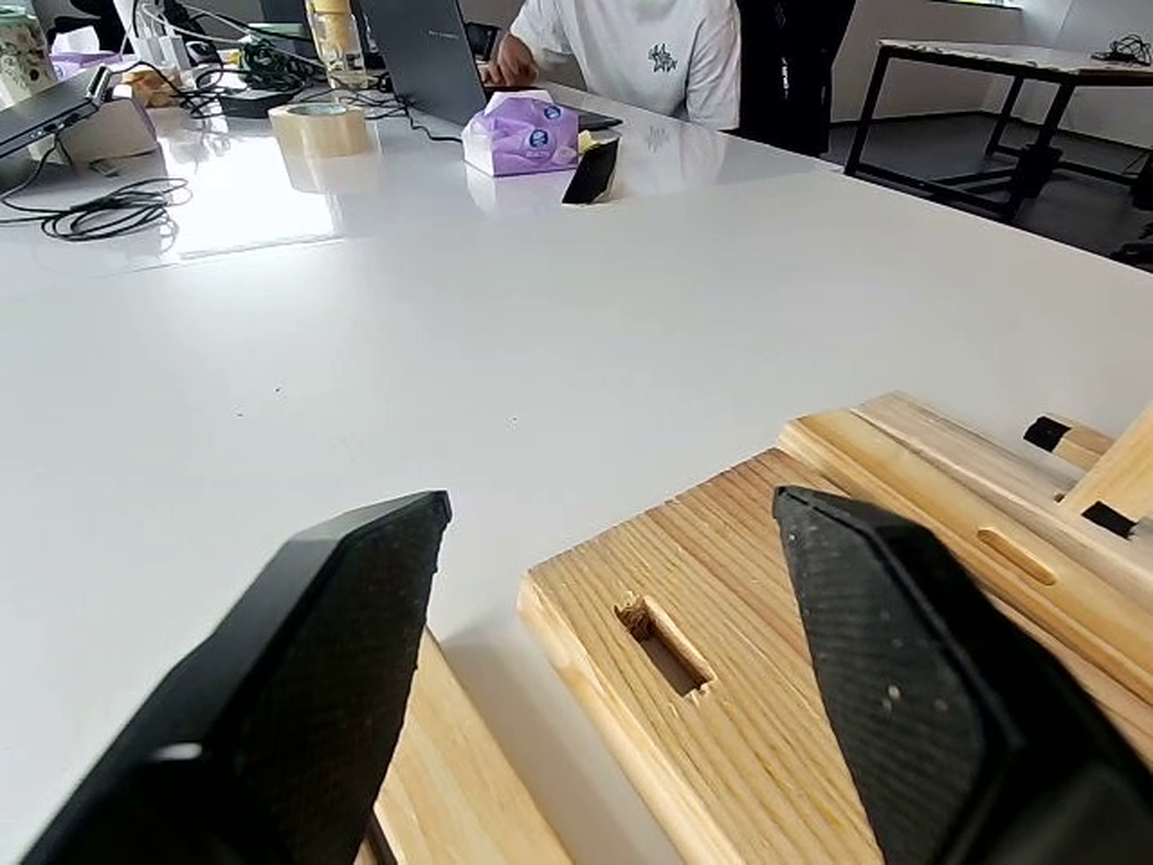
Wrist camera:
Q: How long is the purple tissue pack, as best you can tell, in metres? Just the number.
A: 0.14
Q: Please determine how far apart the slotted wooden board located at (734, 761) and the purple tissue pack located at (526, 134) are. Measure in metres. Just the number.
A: 0.68
